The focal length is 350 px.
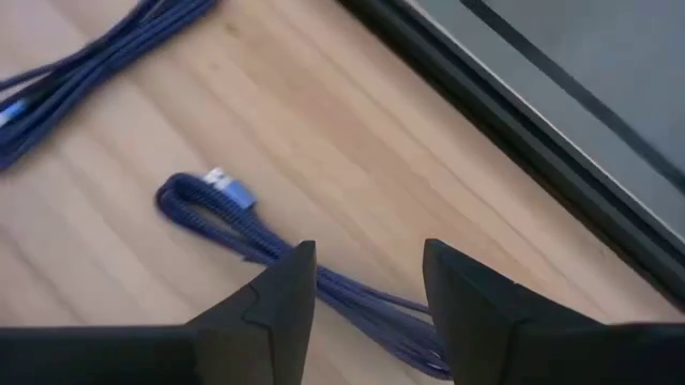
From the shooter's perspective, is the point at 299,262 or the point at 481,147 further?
the point at 481,147

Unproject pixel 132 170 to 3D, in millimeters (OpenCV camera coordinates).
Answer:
(-109, -13, 182)

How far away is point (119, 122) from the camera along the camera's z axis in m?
0.19

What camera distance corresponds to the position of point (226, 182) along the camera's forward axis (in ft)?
0.60

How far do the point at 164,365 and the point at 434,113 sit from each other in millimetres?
202

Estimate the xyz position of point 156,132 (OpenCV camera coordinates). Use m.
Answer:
(-0.100, -0.034, 0.189)

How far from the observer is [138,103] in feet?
0.63

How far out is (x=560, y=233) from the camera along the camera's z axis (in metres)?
0.20

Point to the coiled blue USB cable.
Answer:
(268,251)

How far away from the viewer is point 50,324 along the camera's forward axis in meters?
0.16

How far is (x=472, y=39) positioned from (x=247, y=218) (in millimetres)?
181

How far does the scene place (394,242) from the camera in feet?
0.61

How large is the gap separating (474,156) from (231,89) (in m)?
0.15

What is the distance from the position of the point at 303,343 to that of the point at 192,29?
0.20 m

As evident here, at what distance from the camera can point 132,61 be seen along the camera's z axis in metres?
0.20

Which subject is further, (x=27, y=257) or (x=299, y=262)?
(x=27, y=257)

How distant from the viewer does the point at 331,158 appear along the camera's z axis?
196 millimetres

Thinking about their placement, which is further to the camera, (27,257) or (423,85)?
(423,85)
